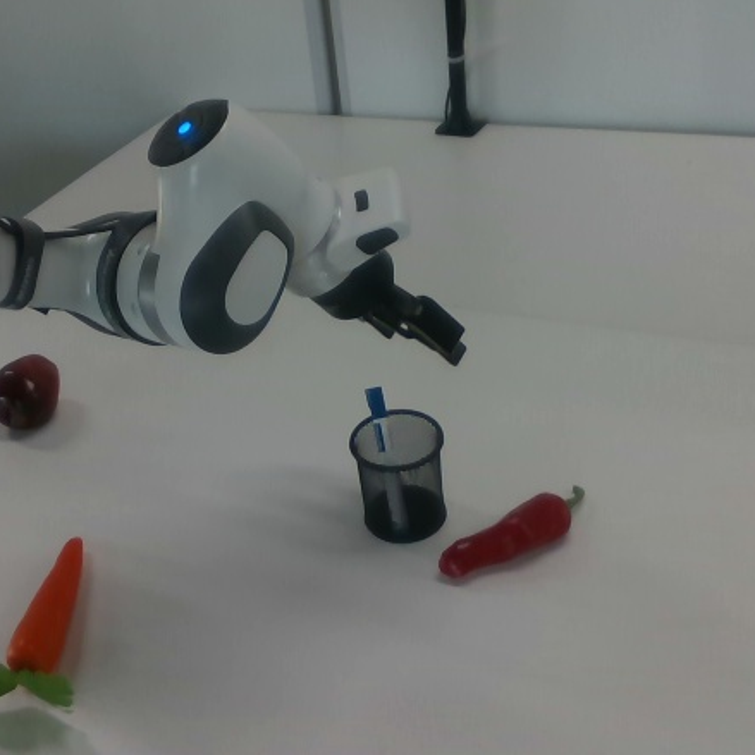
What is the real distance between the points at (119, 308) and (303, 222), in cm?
15.3
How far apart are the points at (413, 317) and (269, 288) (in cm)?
16.5
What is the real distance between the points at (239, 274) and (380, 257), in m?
0.178
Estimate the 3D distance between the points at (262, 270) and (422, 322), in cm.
18.2
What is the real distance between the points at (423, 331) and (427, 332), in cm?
0.4
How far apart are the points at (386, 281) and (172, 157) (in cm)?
22.9
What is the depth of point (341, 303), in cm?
86.8
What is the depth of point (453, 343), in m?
0.901
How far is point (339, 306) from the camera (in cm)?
87.2
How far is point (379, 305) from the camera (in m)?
0.880
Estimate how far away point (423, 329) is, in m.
0.875
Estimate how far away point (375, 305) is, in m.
0.879
